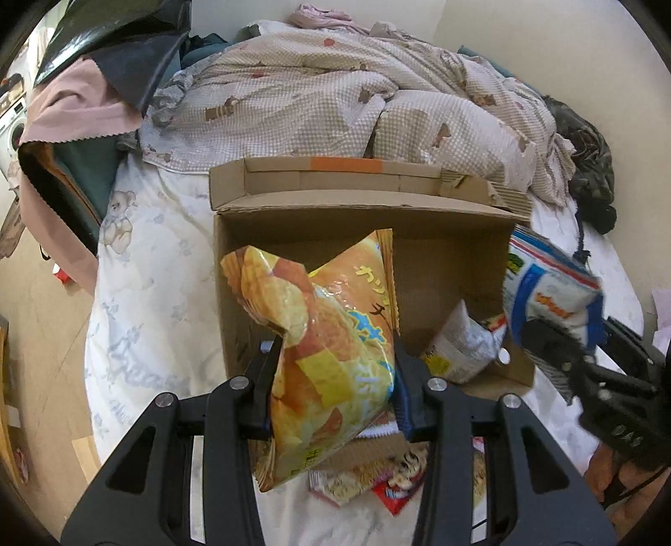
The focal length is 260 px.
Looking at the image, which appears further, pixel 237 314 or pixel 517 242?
pixel 237 314

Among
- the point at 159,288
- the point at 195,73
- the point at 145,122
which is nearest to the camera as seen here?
the point at 159,288

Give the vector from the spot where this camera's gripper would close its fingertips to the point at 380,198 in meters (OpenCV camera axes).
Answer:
(0.033, -0.089, 0.061)

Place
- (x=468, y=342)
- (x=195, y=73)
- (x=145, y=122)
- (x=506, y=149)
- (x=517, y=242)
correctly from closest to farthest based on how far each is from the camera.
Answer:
(x=517, y=242) → (x=468, y=342) → (x=506, y=149) → (x=145, y=122) → (x=195, y=73)

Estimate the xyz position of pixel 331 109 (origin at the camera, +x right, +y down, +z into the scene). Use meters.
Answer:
(-0.009, -0.269, 0.377)

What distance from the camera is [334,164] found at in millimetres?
318

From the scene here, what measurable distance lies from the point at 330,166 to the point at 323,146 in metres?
0.11

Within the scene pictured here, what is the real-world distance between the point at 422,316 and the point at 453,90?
52.8cm

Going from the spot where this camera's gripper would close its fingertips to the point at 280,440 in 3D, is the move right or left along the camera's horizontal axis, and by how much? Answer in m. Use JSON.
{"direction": "left", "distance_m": 0.018}

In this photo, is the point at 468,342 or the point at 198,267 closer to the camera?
the point at 468,342

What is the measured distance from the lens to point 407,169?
343 mm

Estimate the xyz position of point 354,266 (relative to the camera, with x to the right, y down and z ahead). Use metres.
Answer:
(0.007, -0.001, 0.108)

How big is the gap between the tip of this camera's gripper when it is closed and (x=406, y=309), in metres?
0.16

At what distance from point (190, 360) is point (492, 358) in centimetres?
31.9

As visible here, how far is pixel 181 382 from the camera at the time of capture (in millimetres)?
221

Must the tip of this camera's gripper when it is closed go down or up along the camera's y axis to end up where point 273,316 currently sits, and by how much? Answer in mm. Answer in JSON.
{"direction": "up", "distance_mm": 22}

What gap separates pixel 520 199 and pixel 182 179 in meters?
0.48

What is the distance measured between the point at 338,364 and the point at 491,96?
0.65 m

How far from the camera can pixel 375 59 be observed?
0.40 m

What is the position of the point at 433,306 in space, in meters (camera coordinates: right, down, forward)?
(0.110, 0.043, 0.280)

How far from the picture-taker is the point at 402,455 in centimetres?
17.4

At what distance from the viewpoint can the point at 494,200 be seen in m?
0.26

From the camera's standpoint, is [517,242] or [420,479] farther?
[420,479]

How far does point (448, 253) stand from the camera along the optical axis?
0.955ft

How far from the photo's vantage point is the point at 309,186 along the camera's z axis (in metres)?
0.32

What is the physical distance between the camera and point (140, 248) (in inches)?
11.42
